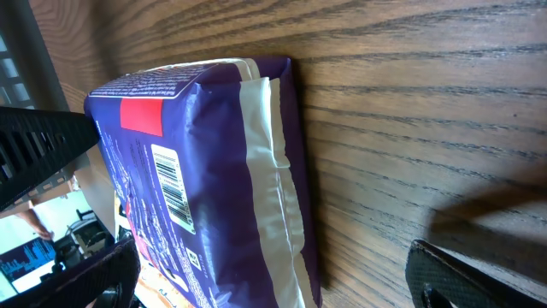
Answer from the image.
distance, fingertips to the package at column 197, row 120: 5.1 centimeters
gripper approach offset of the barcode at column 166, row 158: 1.6 centimeters
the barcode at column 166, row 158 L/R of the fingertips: Left
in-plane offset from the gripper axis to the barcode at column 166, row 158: Left: 3.7 centimeters, up: 2.8 centimeters
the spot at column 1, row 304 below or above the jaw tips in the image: Below
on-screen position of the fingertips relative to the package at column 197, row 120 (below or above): Below
